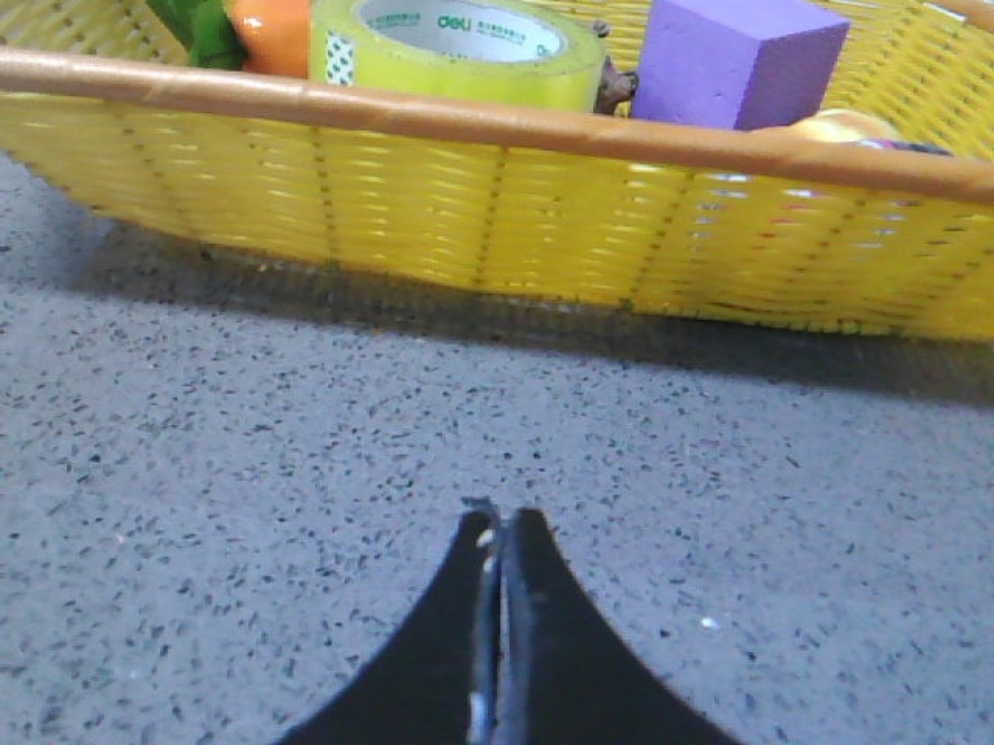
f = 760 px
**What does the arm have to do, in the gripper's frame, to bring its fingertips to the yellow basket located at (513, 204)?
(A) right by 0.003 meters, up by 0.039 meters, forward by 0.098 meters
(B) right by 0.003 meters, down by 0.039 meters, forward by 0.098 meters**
(A) right by 0.003 meters, up by 0.039 meters, forward by 0.098 meters

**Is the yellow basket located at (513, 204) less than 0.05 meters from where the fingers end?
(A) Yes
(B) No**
(B) No

